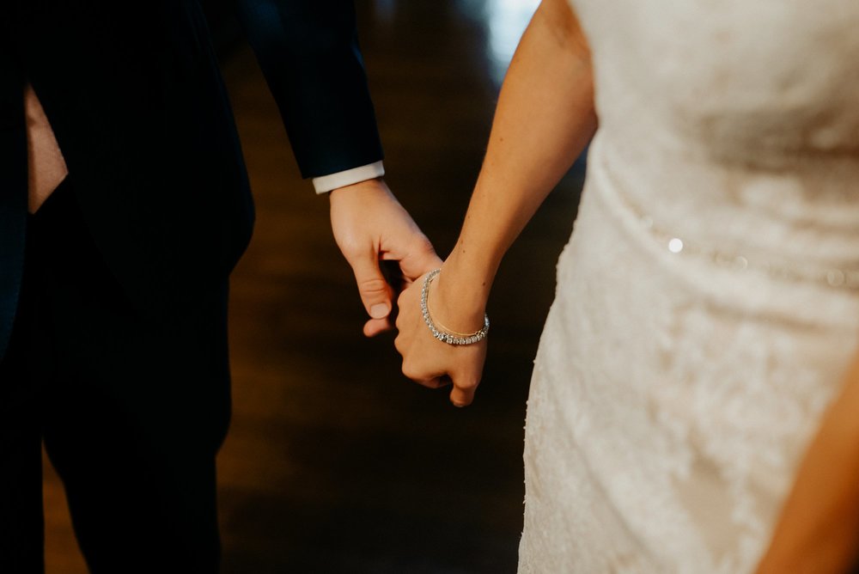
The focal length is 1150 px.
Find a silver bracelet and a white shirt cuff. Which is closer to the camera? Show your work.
Silver bracelet: pixel (443, 333), depth ≈ 97.4 cm
White shirt cuff: pixel (348, 177), depth ≈ 109.0 cm
Comparison: 97.4 < 109.0
Closer to the camera: silver bracelet
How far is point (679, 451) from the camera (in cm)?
75.7
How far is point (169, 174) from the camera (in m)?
0.99
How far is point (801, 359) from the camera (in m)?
0.71
